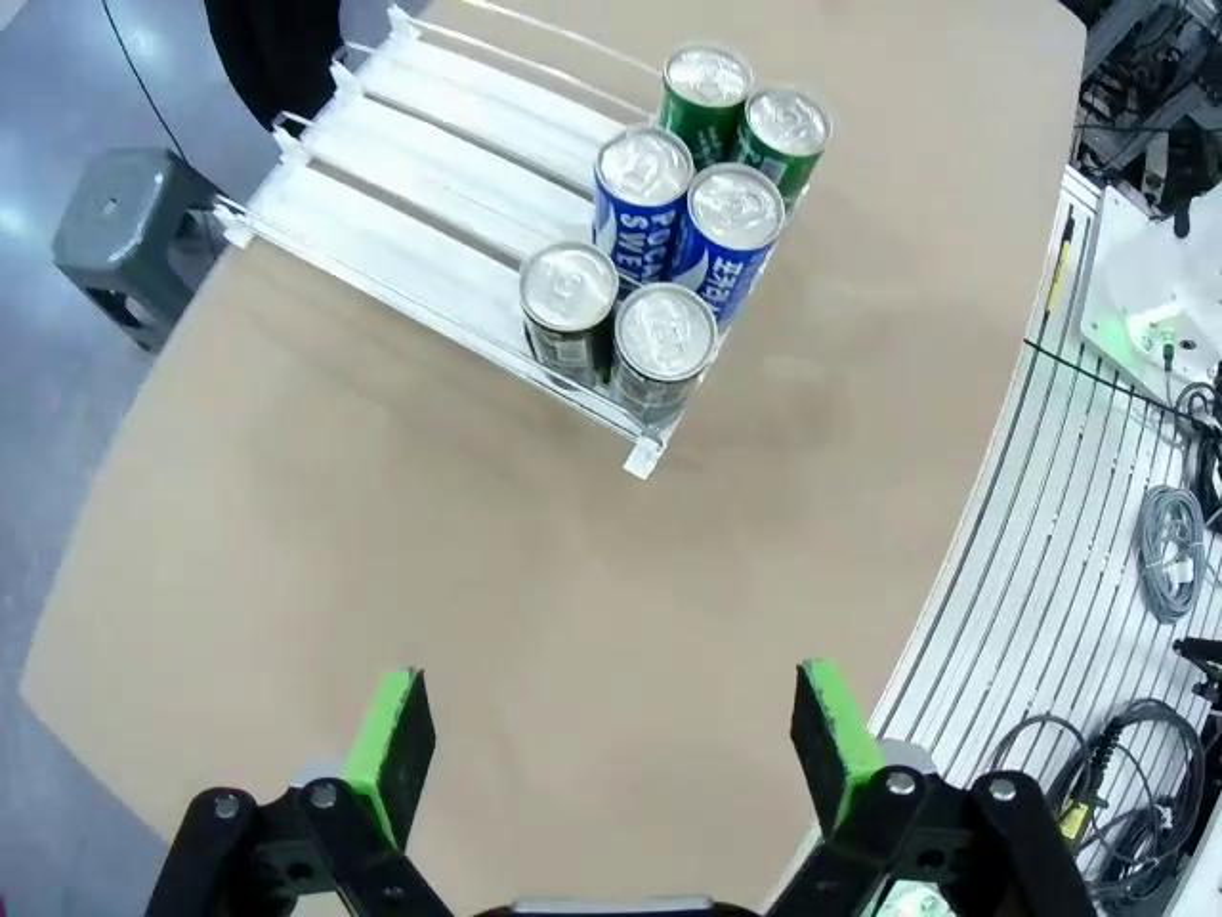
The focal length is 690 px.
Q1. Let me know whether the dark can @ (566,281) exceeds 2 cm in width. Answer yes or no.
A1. Yes

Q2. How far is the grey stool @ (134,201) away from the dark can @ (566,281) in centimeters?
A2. 112.7 cm

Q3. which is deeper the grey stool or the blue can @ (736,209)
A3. The grey stool

